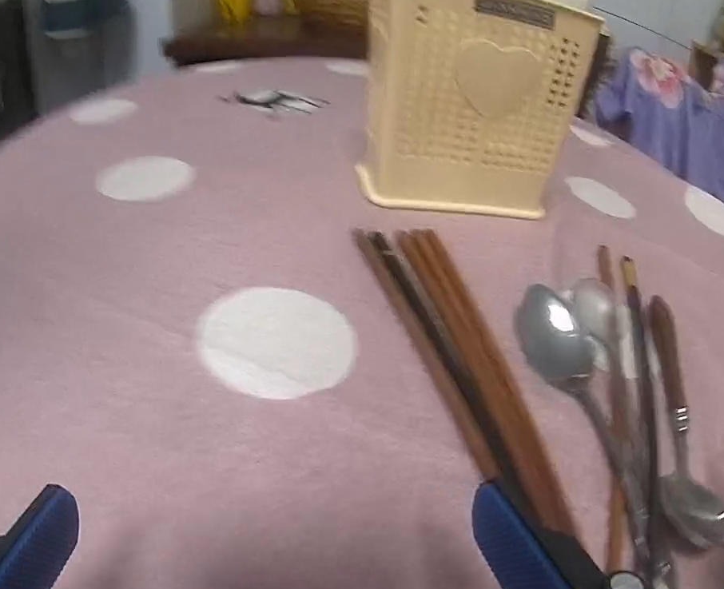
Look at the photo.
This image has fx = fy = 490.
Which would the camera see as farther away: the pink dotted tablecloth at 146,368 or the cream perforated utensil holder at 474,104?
The cream perforated utensil holder.
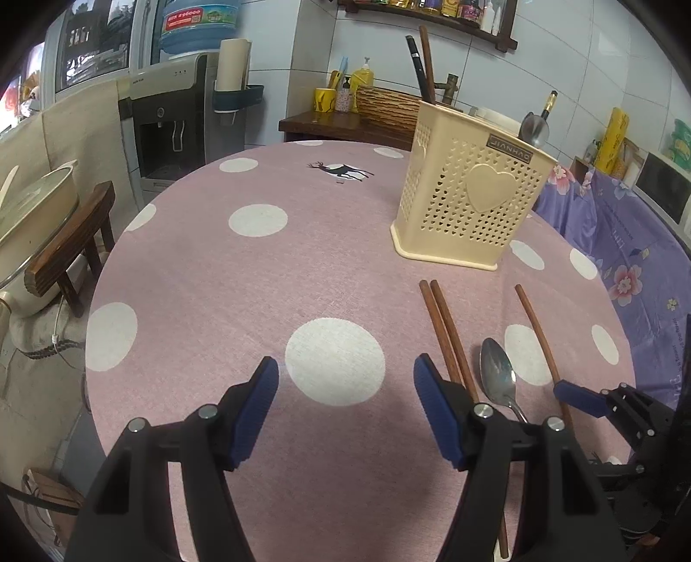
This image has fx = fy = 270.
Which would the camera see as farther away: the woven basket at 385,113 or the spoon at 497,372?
The woven basket.
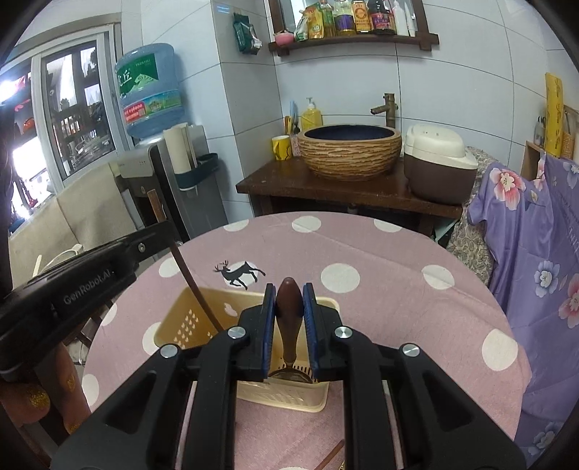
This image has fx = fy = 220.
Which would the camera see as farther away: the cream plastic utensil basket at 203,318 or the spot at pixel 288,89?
The spot at pixel 288,89.
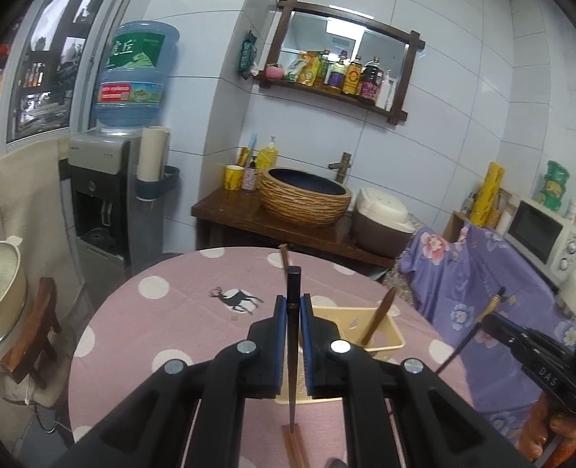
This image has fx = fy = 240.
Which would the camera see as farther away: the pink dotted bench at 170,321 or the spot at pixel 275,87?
The spot at pixel 275,87.
